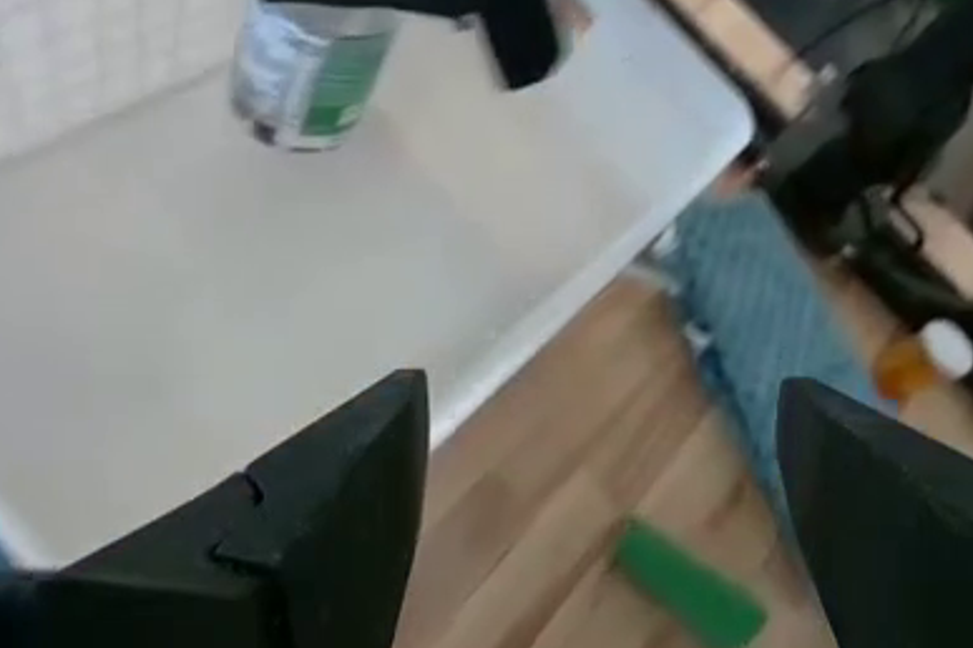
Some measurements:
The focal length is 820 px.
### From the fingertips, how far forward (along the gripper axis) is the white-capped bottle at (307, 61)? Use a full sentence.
Depth-wise, along the approach, the white-capped bottle at (307, 61) lies in front of the fingers by 10.4 inches.

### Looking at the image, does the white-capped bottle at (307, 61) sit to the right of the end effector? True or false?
False.

